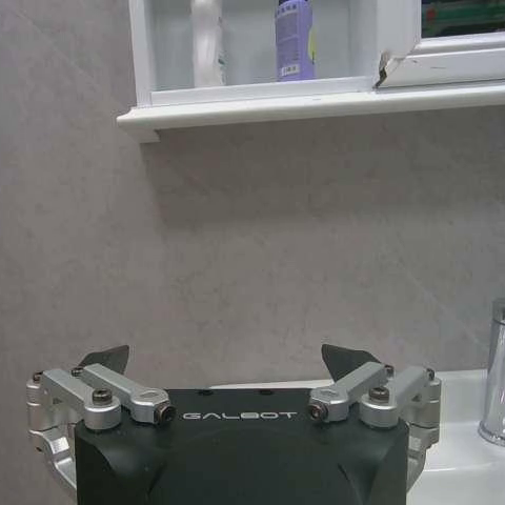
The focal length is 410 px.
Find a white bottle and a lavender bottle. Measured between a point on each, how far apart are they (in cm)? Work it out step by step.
White bottle: pixel (210, 49), depth ≈ 49.1 cm
Lavender bottle: pixel (295, 37), depth ≈ 47.1 cm
Difference across the image ≈ 9.7 cm
Depth difference = 49.1 − 47.1 = 2.0 cm
Straight-line distance = √(difference across the image² + depth difference²) = √(9.7² + 2.0²) = 9.9 cm
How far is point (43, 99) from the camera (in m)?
0.58
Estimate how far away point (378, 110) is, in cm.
46.4
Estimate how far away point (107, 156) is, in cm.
58.2
